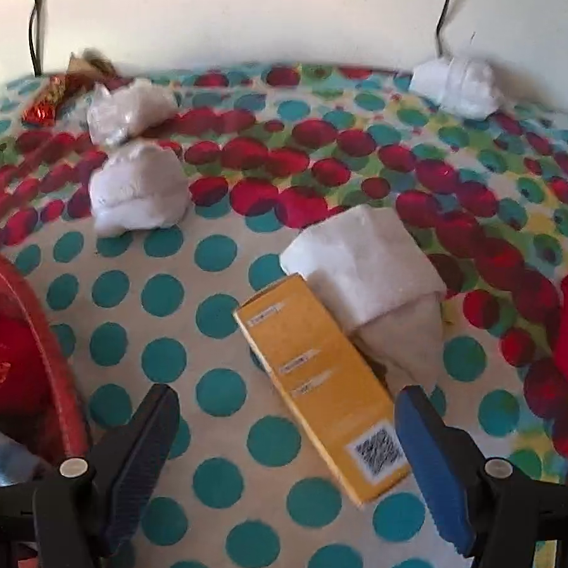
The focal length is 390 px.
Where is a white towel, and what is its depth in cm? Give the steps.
Location: (360, 259)
Edge pixels: (322, 222), (441, 354)
Apparent size = sqrt((441 - 322)^2 + (354 - 222)^2) = 178 px
True size: about 7.5 cm
Depth = focal length * true size / apparent size = 390 * 7.5 / 178 = 16.4 cm
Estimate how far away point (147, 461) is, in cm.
8.1
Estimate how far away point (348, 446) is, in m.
0.128
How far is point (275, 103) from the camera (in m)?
0.274
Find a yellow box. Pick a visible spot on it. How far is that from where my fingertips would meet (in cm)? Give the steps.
Where the fingertips would meet: pixel (285, 386), depth: about 13.1 cm
Yellow box: pixel (321, 377), depth: about 13.6 cm
Ahead = object depth - fingertip depth = 13.6 - 13.1 = 0.5 cm
Right of the fingertips: about 1.3 cm
Down from the fingertips: about -0.2 cm
Total distance = sqrt(ahead^2 + right^2 + down^2) = sqrt(0.5^2 + 1.3^2 + (-0.2)^2) = 1.4 cm
